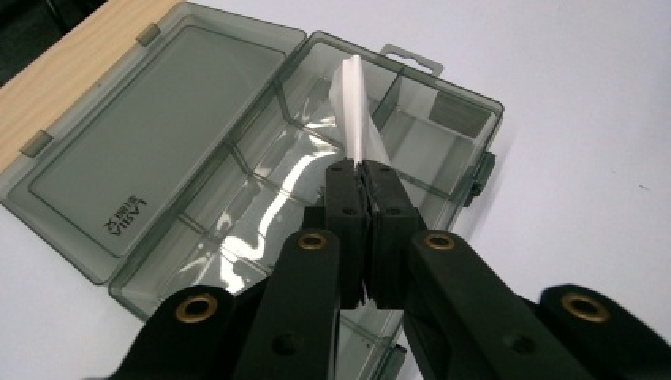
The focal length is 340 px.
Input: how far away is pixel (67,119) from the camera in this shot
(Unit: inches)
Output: It's about 9.6 in away.
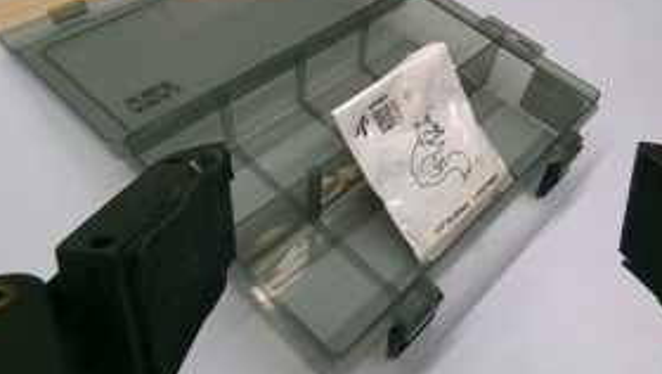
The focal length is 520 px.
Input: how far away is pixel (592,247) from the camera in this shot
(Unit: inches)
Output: It's about 9.6 in away.
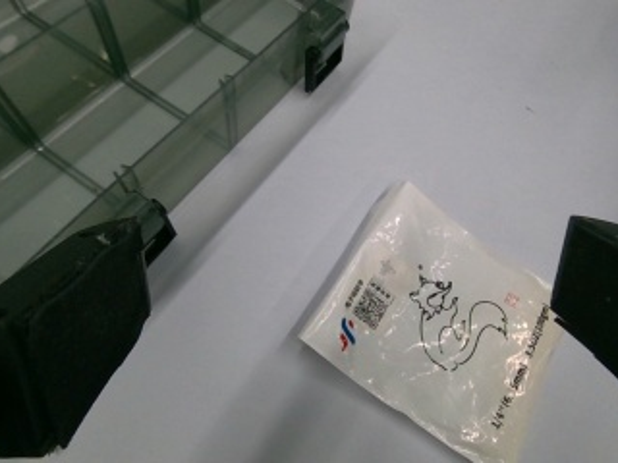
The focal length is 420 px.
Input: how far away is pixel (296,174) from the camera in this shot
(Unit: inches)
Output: It's about 7.2 in away.
